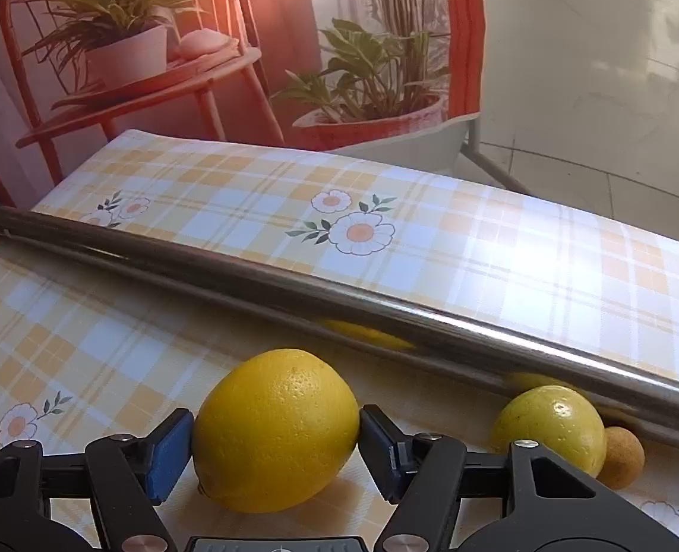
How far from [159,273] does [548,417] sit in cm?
20.7

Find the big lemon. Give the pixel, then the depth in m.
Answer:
(274, 428), 0.114 m

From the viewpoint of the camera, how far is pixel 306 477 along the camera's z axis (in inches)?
4.59

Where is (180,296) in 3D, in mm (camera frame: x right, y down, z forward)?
(-91, 11, 245)

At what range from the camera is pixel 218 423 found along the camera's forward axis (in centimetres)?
11.7

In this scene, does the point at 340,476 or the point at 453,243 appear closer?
the point at 340,476

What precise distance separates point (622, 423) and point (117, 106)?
2.636ft

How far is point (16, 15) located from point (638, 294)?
0.846m

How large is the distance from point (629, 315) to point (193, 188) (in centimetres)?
31.2

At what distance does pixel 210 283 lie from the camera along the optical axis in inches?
8.82

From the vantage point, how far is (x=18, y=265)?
29.1cm

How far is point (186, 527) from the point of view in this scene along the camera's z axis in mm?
153

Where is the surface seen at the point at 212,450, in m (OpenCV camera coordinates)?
(-0.035, 0.049, 0.115)

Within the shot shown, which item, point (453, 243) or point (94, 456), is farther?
point (453, 243)

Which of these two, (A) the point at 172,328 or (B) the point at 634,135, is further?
(B) the point at 634,135

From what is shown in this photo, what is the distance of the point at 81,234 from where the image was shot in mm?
263

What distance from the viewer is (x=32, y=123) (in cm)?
61.5

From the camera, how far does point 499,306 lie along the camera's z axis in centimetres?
22.0
